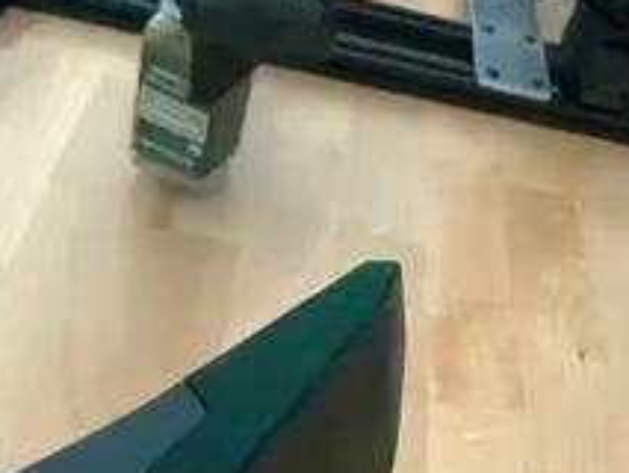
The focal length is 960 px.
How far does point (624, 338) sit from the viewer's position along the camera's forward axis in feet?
1.613

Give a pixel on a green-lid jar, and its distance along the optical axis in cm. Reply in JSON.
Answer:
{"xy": [187, 96], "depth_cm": 47.2}

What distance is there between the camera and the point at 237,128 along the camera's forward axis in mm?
506

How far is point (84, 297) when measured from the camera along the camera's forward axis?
452 millimetres

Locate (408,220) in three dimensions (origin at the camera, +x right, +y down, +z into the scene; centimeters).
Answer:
(5.3, -0.9, 52.8)

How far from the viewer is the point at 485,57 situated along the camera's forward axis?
627 millimetres

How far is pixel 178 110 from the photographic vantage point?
480 millimetres

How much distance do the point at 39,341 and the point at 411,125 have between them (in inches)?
10.07

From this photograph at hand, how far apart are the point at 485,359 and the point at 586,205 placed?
0.149 metres

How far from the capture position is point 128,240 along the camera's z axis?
48.1cm

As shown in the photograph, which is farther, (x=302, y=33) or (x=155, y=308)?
(x=155, y=308)

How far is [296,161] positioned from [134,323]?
0.470ft

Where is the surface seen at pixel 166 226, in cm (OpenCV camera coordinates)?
(-6.8, -0.6, 49.2)

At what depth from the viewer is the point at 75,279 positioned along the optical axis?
1.502 ft

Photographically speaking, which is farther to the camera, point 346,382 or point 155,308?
point 155,308

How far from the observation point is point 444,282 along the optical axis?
0.499 m

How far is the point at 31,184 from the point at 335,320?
0.426 metres

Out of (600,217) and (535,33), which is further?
(535,33)
